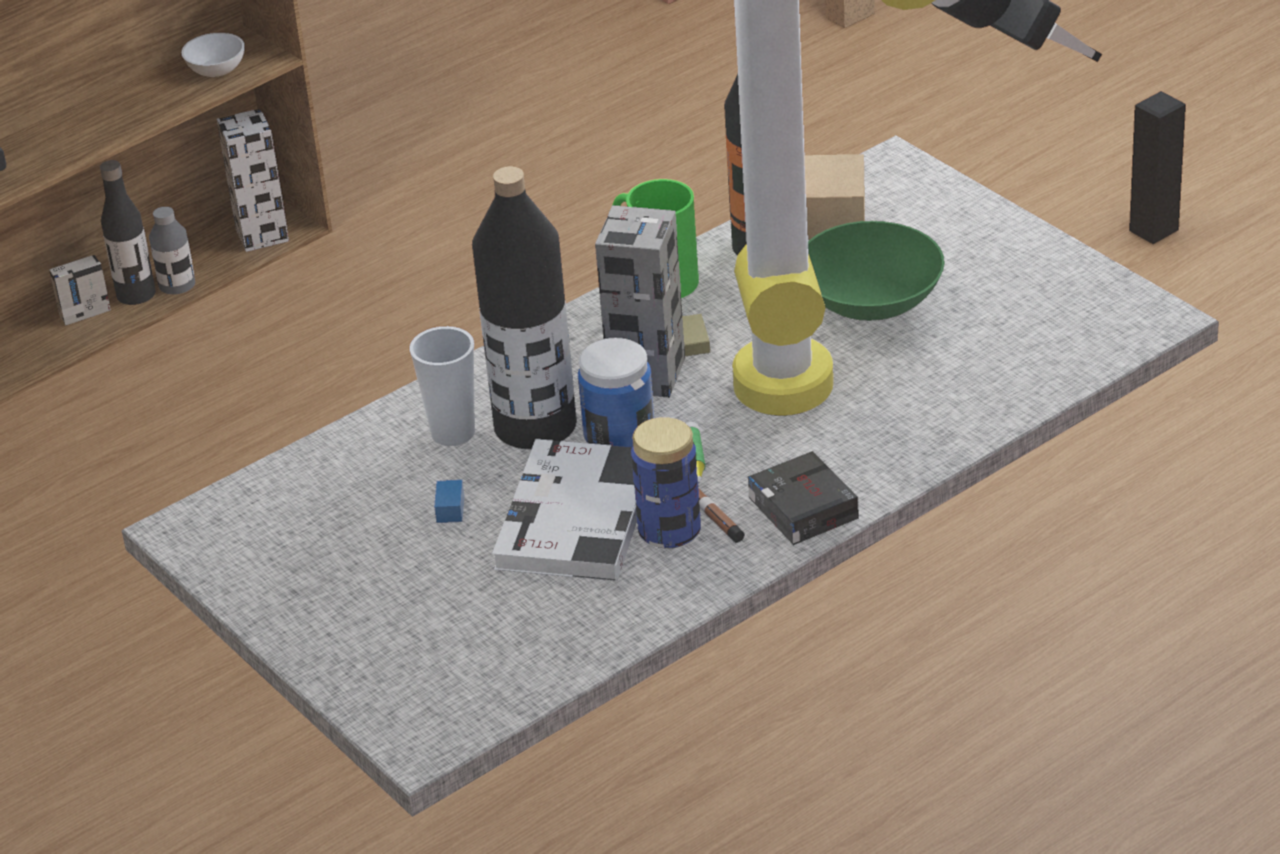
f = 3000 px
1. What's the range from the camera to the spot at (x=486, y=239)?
Approximately 9.8 ft
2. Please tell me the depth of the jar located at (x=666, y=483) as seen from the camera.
Approximately 9.6 ft
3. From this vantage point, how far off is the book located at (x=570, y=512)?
Approximately 9.8 ft
